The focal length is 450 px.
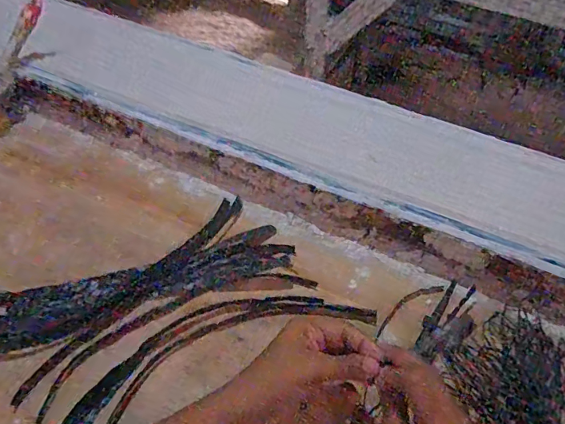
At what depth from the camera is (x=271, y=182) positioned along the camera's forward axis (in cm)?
56.5

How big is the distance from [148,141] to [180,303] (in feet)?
0.818

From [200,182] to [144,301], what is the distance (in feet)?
0.595

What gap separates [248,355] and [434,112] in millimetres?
1083

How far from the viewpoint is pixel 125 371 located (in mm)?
417

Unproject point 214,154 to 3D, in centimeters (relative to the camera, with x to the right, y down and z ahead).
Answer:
(-8.6, -7.3, 58.2)

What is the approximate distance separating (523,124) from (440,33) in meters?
0.337

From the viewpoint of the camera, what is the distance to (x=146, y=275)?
48.3 centimetres

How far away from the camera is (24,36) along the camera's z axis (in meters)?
0.645

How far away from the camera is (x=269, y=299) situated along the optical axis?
0.478m

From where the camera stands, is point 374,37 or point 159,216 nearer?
point 159,216

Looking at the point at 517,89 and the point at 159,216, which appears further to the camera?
the point at 517,89

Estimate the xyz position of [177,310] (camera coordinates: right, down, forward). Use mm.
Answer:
(-106, 101, 461)

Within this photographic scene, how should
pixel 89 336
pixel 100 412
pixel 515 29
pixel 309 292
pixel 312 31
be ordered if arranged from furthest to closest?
pixel 312 31 → pixel 515 29 → pixel 309 292 → pixel 89 336 → pixel 100 412

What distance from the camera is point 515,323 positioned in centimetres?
45.3

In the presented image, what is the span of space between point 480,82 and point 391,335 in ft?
3.323

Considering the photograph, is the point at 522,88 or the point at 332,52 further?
the point at 332,52

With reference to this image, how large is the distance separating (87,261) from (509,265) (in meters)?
0.493

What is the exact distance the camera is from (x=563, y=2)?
1034 millimetres

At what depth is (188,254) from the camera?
0.498m

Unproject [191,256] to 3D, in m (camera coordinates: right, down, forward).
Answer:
(-0.100, 0.049, 0.497)

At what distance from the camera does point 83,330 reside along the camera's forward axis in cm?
44.1

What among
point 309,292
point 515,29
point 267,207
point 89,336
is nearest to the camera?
point 89,336
